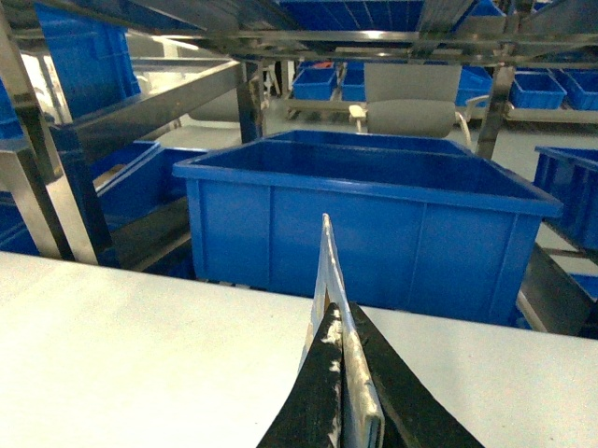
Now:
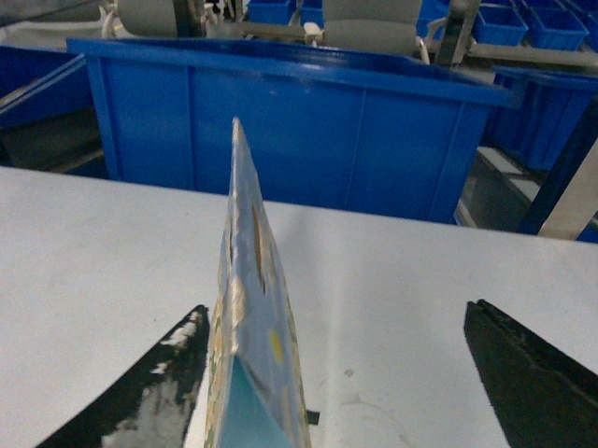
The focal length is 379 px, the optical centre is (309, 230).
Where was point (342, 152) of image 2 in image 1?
[405, 255]
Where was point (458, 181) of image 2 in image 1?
[516, 280]
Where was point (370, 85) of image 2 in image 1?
[430, 200]
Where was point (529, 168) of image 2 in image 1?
[584, 247]
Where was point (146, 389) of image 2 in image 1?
on the gripper
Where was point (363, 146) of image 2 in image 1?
[424, 249]
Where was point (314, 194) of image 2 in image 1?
[379, 291]
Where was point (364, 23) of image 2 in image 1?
[405, 103]
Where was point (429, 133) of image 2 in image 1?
[486, 238]
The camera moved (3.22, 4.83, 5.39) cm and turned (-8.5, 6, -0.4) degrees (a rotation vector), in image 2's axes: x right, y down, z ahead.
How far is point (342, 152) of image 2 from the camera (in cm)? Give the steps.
Match in image 1: (405, 255)
Lens distortion: small
With the camera's turn undone = (405, 255) rotated by (8.5, -6, 0.4) degrees = (364, 199)
Parallax in y = 199 - 152 = 47 px
Pixels from centre = 199 - 230 = -31 px
Depth = (focal length * move down - pixels from centre * move ahead) / parallax = (379 * 4.83 - (-31) * 5.39) / 47 = (1830.57 - (-167.09)) / 47 = 1997.66 / 47 = 42.5 cm
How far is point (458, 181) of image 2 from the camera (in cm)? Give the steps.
Match in image 1: (516, 280)
Lens distortion: small
With the camera's turn undone = (516, 280) rotated by (8.5, -6, 0.4) degrees = (465, 224)
Parallax in y = 224 - 181 = 43 px
Pixels from centre = 224 - 230 = -6 px
Depth = (focal length * move down - pixels from centre * move ahead) / parallax = (379 * 4.83 - (-6) * 5.39) / 43 = (1830.57 - (-32.34)) / 43 = 1862.91 / 43 = 43.3 cm
